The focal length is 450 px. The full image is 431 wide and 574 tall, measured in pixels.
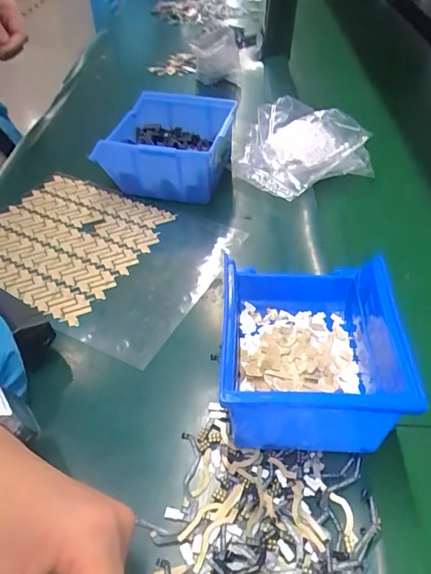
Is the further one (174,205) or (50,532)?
(174,205)

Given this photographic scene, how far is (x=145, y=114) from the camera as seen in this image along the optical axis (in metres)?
0.53

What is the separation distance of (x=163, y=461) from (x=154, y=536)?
4.5cm

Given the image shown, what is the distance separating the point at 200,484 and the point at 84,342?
5.67 inches

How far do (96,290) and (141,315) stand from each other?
0.154ft

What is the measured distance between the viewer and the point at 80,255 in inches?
16.56

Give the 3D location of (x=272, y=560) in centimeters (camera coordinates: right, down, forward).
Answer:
(3.1, 14.6, 23.9)

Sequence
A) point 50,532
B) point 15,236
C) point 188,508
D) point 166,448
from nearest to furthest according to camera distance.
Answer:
point 50,532 < point 188,508 < point 166,448 < point 15,236

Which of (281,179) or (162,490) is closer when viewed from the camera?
(162,490)

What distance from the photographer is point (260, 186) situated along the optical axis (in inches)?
18.98

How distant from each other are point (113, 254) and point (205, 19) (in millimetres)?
734

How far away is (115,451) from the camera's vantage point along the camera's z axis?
0.29 meters

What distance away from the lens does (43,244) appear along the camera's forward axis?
1.414 ft

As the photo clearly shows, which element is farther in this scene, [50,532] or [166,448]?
[166,448]

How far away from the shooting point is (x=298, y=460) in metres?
0.27

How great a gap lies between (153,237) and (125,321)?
3.98 inches

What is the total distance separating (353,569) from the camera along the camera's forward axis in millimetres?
233

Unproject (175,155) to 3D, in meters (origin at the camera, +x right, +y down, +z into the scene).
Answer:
(-0.038, -0.126, 0.426)

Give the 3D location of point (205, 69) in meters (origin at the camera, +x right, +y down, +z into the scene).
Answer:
(-0.014, -0.324, 0.664)

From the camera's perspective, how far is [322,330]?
345 mm

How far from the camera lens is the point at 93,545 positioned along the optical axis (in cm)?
18.1

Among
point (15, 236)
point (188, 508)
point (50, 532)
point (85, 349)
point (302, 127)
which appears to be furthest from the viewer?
point (302, 127)

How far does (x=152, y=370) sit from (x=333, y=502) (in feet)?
0.49
